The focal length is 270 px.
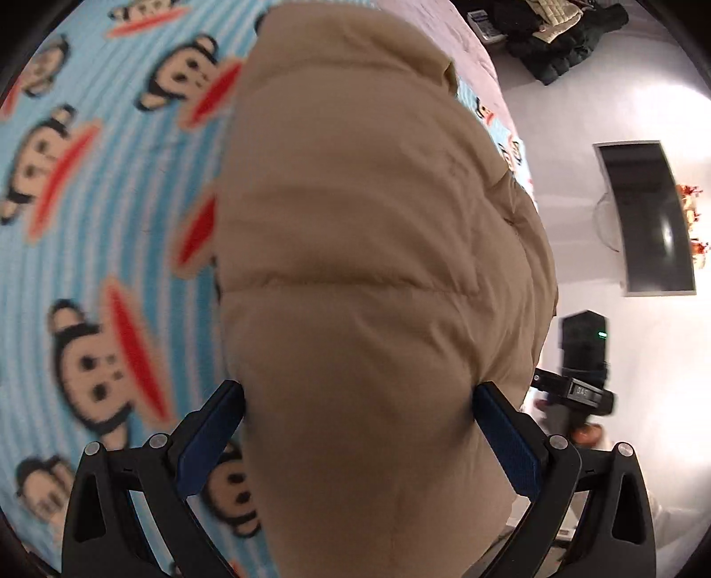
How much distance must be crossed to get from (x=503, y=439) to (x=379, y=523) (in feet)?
0.19

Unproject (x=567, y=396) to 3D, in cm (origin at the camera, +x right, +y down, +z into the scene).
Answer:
(20.2, 8.9, 19.7)

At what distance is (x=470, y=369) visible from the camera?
0.10m

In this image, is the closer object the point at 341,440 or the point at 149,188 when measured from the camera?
the point at 341,440

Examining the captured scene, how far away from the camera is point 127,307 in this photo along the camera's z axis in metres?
0.10

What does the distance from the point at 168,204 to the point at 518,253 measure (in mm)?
189

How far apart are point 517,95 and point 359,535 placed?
1959mm

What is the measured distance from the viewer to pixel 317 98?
8.6 centimetres

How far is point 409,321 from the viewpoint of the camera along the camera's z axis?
0.09 meters

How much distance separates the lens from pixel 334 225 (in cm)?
8.4

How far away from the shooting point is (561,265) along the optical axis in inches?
40.23

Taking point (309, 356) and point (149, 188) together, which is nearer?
point (309, 356)

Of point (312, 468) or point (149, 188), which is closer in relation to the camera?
point (312, 468)

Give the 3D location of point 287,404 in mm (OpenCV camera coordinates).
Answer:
(-24, 34, 87)

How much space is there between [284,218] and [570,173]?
152.2cm

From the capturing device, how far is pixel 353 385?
0.08 m

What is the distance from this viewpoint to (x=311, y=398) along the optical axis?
0.09 metres
